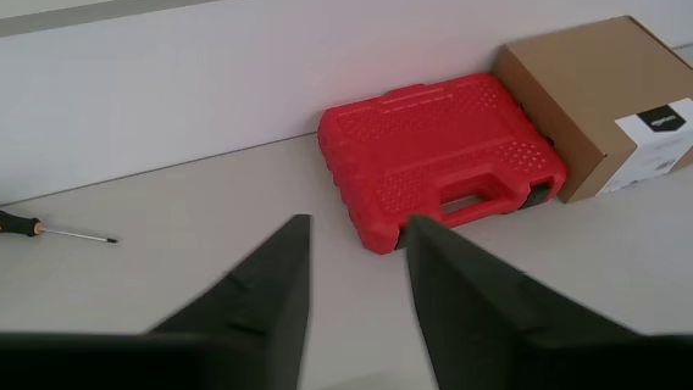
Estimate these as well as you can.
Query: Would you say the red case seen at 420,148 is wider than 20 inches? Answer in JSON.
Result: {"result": false}
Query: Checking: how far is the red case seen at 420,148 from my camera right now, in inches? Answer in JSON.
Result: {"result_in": 23.9}
